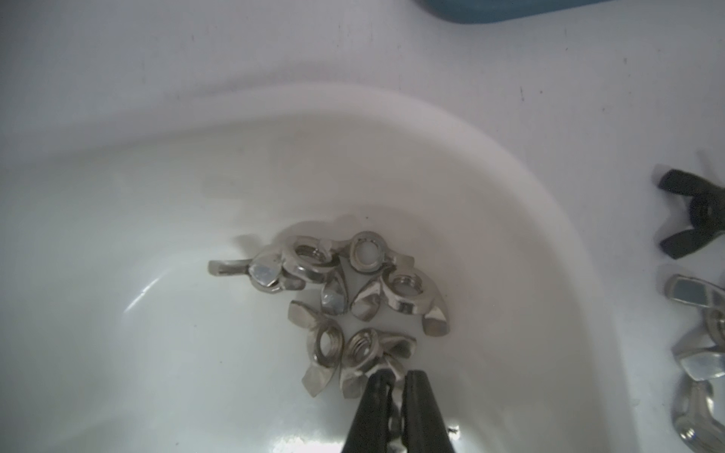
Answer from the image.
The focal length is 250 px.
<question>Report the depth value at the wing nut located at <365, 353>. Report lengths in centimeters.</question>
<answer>about 10.0 cm</answer>
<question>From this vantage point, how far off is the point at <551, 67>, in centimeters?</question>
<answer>about 10.8 cm</answer>
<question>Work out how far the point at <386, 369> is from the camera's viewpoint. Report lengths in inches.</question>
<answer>about 3.7 in</answer>
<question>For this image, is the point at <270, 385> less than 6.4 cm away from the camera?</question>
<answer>no</answer>
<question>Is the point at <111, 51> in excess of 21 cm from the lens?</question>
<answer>no</answer>
